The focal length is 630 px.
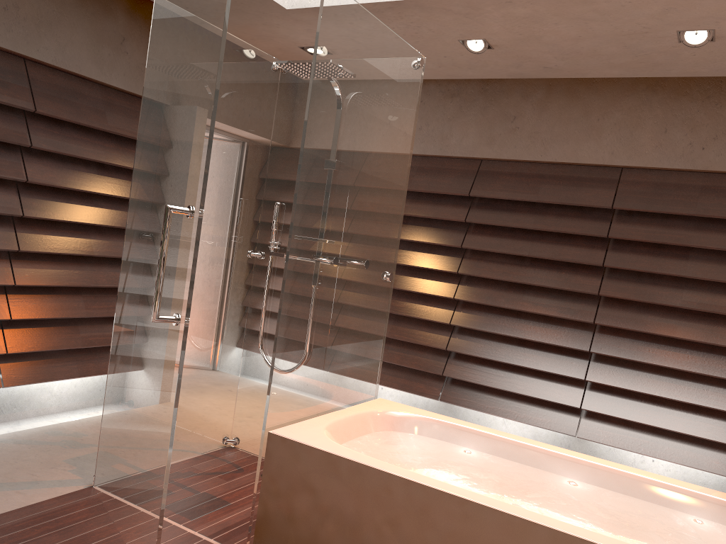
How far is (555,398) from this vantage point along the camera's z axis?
421 cm

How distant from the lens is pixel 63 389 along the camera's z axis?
3.97 meters

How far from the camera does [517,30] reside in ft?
11.0

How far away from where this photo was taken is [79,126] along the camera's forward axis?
3729 mm

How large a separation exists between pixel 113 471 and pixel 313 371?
0.92 metres

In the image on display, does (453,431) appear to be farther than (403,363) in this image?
No

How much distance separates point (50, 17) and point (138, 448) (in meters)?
2.50

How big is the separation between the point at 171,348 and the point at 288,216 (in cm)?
144

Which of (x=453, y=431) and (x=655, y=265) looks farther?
(x=655, y=265)

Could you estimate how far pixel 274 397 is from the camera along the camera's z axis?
240cm

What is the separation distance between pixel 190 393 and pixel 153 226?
115 cm

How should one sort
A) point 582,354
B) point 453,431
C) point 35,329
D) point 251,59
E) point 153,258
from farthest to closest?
point 582,354
point 35,329
point 251,59
point 453,431
point 153,258

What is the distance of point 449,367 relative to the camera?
460 centimetres

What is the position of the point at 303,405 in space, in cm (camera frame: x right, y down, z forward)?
(-25, 55, 258)

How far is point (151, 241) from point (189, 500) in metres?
1.20

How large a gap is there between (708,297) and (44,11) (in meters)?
4.16

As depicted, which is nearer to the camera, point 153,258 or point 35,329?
point 153,258

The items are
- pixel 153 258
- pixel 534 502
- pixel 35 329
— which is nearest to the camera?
pixel 534 502

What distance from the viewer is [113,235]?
13.1 ft

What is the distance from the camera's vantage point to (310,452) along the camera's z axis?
89.4 inches

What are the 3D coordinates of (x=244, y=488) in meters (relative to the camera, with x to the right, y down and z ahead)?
(-0.57, 1.05, 3.04)

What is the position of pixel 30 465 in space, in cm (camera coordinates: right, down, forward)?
(-157, 91, 297)

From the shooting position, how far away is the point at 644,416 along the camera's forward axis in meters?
3.95
